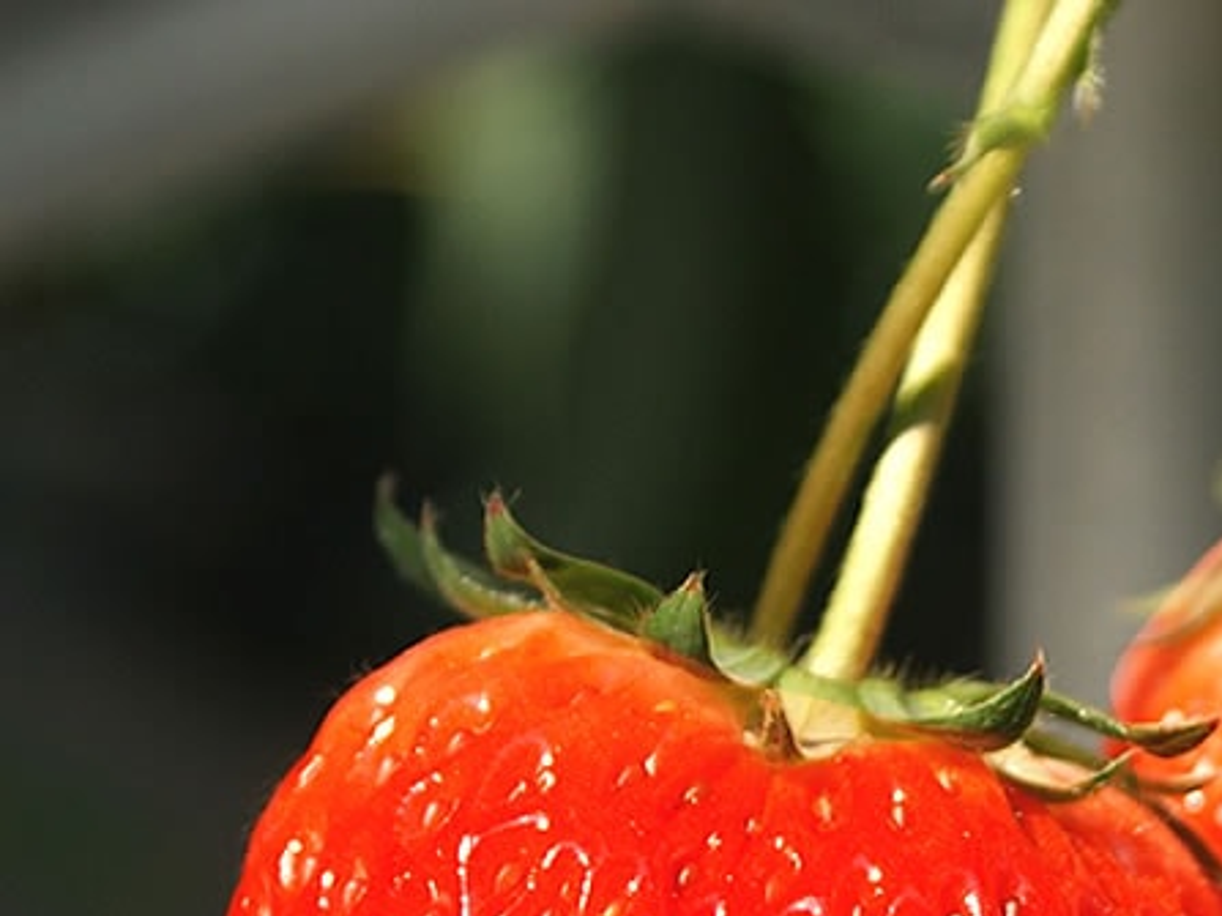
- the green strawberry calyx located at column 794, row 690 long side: 3.1 centimeters.
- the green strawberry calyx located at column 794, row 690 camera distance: 20.9 centimeters.
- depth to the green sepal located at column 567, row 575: 20.9 centimeters.
